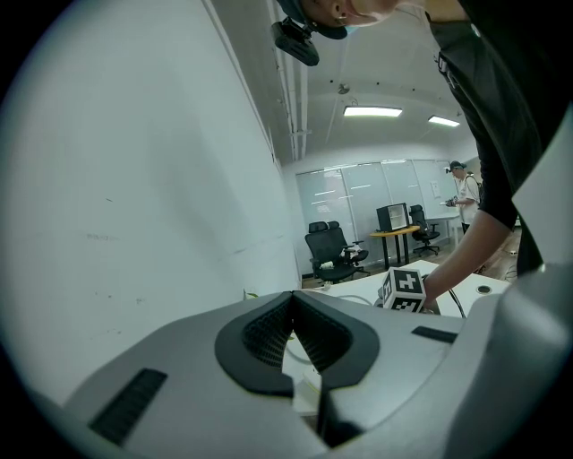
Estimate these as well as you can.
> What's the 3D distance the surface at x=260, y=134 to the surface at x=197, y=140? I need it in m.
1.089 meters
> I'd like the distance from the camera to the surface at x=361, y=141. I need it in m.
2.835 meters
> Depth reading at the surface at x=244, y=261? I need it in m.
0.426 meters
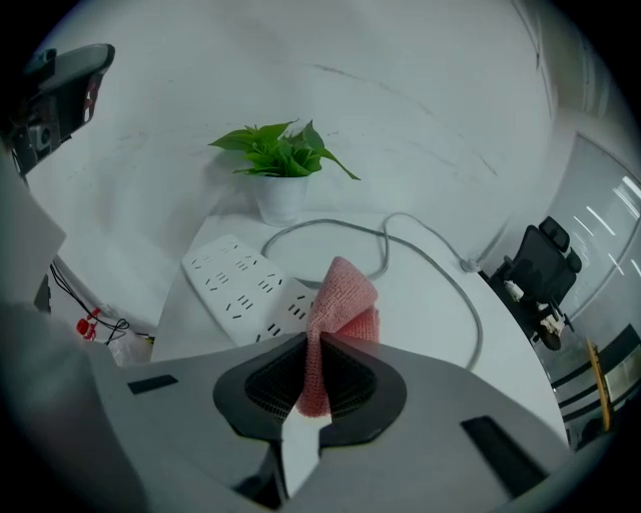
> What's the 3D distance the surface at x=362, y=216 to the surface at x=222, y=178? I need it in m.
0.330 meters
> I'd like the distance from the camera to the surface at x=222, y=178. I need it in m.
0.257 meters
> Depth reading at the surface at x=184, y=228? I need it in m.
0.286 meters
